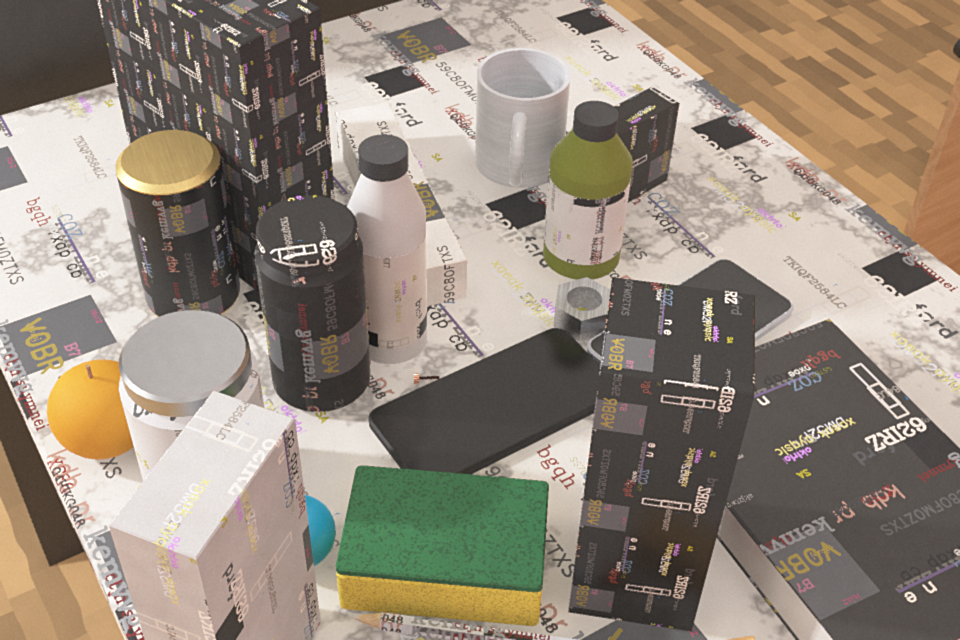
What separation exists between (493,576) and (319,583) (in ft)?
0.356

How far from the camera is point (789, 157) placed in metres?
1.003

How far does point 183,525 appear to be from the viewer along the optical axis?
51.8 centimetres

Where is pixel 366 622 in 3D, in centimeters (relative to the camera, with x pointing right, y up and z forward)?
(-6.3, -16.7, 67.8)

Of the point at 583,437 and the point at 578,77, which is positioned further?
the point at 578,77

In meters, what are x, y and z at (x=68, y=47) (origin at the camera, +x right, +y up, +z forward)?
(-0.355, 0.235, 1.060)

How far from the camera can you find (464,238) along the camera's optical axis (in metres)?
0.922

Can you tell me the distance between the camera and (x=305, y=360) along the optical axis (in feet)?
2.474

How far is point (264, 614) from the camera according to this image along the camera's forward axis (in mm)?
598

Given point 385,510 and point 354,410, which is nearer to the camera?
point 385,510

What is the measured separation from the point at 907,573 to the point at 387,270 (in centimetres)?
35.1

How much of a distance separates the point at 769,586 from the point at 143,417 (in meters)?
0.360

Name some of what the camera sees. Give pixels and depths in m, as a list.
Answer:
- nut (581, 298): 0.865 m
- sponge (444, 545): 0.675 m

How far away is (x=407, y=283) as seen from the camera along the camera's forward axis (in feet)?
2.562

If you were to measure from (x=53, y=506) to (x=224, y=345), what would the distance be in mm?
830

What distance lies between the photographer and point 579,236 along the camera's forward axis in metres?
0.863

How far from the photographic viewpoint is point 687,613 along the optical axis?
673 millimetres

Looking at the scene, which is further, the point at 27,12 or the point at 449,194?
the point at 27,12
